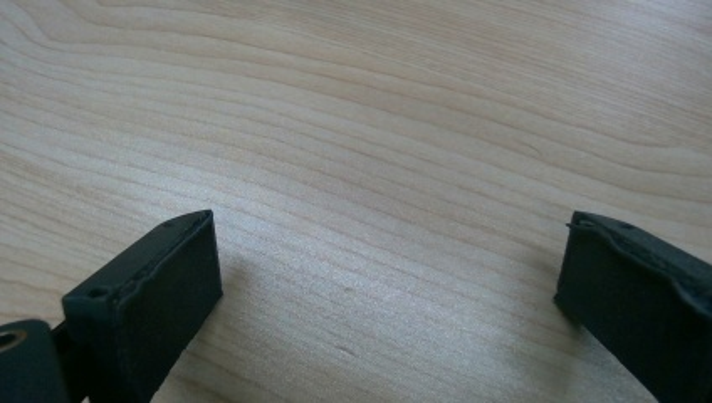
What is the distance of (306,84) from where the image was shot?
130 millimetres

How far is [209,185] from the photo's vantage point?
112 mm

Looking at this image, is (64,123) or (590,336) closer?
(590,336)

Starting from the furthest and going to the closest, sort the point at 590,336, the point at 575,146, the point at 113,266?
the point at 575,146 > the point at 590,336 > the point at 113,266

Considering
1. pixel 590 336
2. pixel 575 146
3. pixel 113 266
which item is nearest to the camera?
pixel 113 266

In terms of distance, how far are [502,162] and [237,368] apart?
0.316ft

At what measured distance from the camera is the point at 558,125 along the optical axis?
0.122 m

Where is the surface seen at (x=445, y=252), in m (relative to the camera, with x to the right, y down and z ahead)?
(0.026, 0.014, 0.102)

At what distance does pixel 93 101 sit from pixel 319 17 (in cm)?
9.0

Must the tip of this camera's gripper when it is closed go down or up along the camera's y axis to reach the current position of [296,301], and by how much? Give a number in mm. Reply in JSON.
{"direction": "down", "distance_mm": 18}

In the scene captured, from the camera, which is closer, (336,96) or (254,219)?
(254,219)

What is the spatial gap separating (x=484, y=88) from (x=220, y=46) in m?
0.100

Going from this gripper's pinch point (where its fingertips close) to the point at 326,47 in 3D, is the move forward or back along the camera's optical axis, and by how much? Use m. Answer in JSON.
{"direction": "forward", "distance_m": 0.027}

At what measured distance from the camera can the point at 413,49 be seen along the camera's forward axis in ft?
0.454

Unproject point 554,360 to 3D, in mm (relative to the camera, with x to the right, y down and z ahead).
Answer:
(49, 39, 89)

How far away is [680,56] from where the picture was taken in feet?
0.446

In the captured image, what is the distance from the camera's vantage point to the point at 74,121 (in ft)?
0.405

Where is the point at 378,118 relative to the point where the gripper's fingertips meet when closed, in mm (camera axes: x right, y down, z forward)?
(-1, -37, 11)

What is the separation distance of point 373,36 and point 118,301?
12.6 cm

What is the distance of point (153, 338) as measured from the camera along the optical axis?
63 mm

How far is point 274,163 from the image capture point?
0.116 metres

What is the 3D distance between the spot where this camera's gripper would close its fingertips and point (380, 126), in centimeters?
3.5

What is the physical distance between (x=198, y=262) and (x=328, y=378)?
41 mm

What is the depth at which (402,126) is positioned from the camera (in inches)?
4.80

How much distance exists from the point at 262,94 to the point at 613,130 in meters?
0.120

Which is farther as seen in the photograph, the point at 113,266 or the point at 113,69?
the point at 113,69

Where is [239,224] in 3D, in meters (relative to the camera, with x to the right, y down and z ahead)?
(-0.034, 0.006, 0.106)
